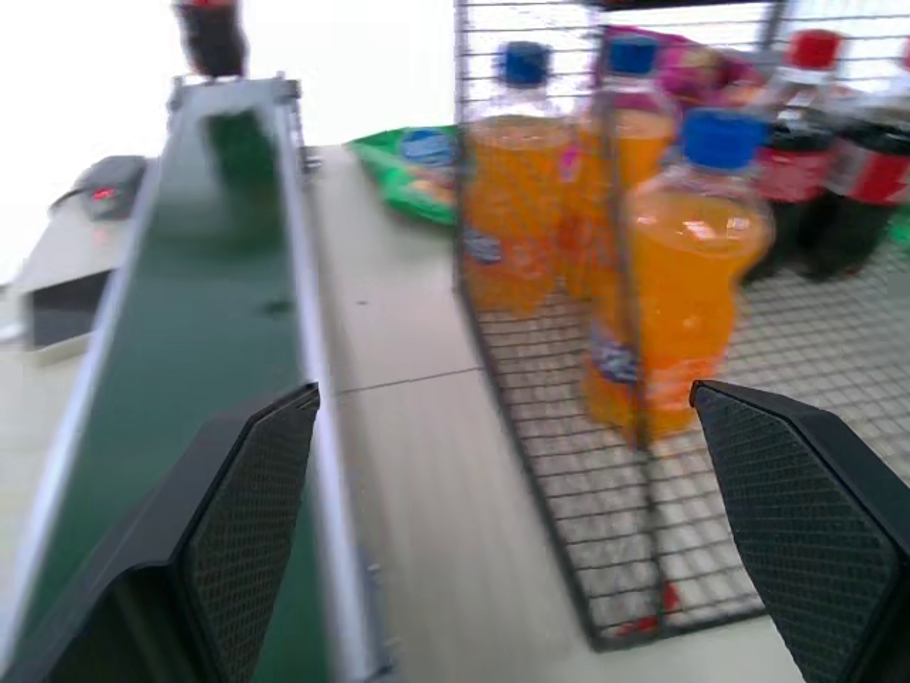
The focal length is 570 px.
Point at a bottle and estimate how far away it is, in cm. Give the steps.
Pixel: (212, 34)
Endpoints: (182, 43), (242, 32)
Size in pixels = √((242 - 182)² + (43 - 32)²) = 61 px
Physical size ≈ 5.3 cm
Distance from the camera = focal length × physical size / size in pixels = 570 × 5.3 / 61 = 49.5 cm
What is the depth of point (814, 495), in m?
0.070
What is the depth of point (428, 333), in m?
0.366
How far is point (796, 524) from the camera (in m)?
0.073
